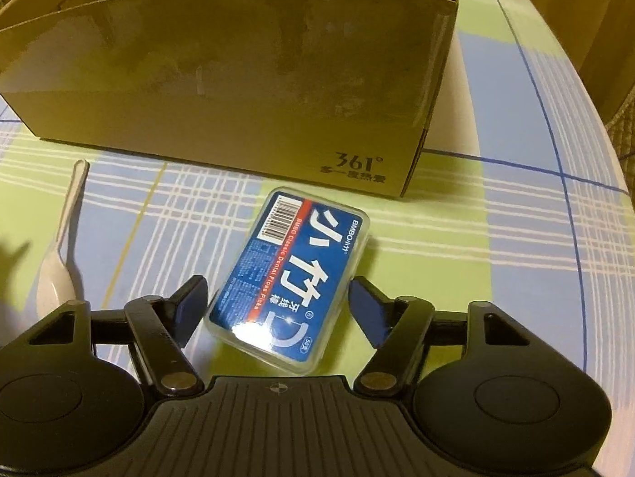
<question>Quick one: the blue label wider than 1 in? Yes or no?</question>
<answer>Yes.</answer>
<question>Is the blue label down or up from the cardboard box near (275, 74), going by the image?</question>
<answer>Down.</answer>
